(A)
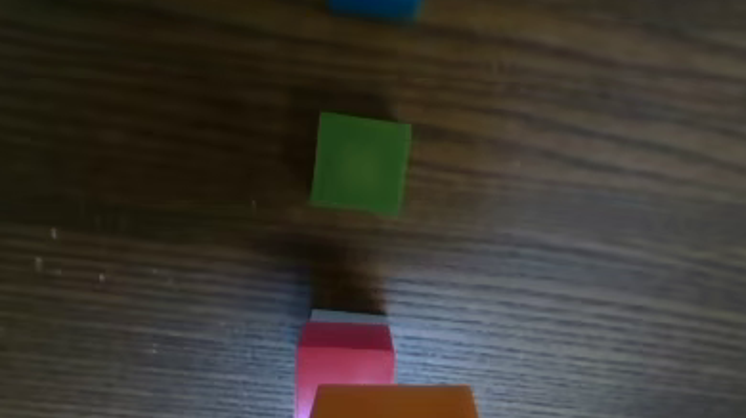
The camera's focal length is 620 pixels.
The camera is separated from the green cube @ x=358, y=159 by 0.173 m.
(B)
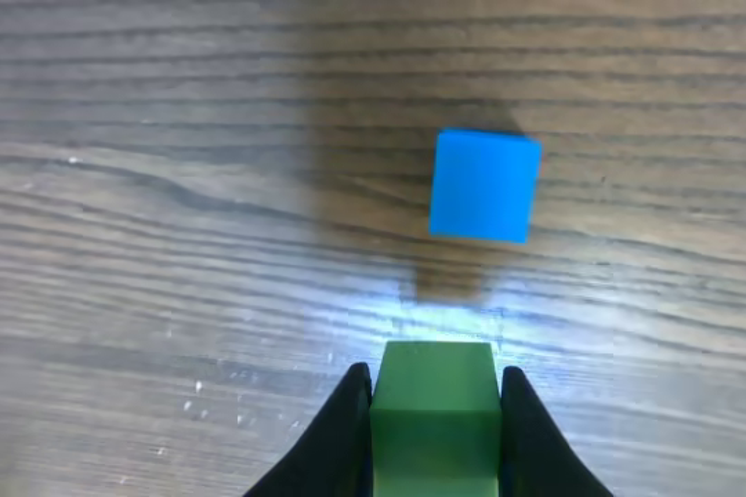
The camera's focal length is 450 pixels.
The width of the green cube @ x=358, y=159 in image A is 0.026 m.
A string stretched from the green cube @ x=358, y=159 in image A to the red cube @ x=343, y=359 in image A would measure 0.056 m.
